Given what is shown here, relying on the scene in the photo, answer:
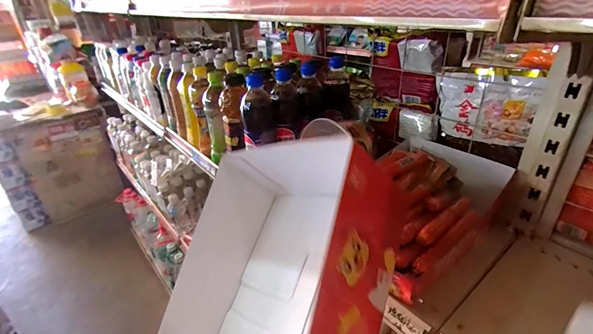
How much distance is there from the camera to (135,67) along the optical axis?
3.255ft

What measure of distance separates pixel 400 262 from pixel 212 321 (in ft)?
0.775

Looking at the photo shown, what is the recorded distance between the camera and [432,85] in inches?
23.09

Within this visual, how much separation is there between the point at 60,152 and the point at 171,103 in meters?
1.616

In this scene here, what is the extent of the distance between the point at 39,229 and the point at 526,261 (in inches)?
107.04

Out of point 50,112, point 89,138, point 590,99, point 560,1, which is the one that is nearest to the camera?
point 560,1

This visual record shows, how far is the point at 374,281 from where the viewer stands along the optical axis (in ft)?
0.803

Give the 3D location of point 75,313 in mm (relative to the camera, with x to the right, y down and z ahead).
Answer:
(-1114, 740, 1580)

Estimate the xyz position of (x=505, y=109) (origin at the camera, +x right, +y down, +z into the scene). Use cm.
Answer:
(32.7, -9.0, 49.1)

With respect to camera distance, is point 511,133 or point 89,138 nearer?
point 511,133

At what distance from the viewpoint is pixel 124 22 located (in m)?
1.340

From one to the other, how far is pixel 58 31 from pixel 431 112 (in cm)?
212.6

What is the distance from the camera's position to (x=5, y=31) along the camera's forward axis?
1851 mm

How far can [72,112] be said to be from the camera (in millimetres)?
1883

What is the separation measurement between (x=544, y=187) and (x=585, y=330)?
355 millimetres

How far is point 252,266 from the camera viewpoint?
1.261 feet

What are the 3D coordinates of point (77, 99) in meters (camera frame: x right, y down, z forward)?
(-1.319, -0.409, 1.886)

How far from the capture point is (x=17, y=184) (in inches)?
78.65

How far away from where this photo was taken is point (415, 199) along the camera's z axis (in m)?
0.463

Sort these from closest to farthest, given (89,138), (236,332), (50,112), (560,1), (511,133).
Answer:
(560,1) → (236,332) → (511,133) → (50,112) → (89,138)

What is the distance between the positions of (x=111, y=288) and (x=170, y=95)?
1352 millimetres

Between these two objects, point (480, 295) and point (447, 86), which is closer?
point (480, 295)

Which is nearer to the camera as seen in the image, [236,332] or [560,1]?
[560,1]
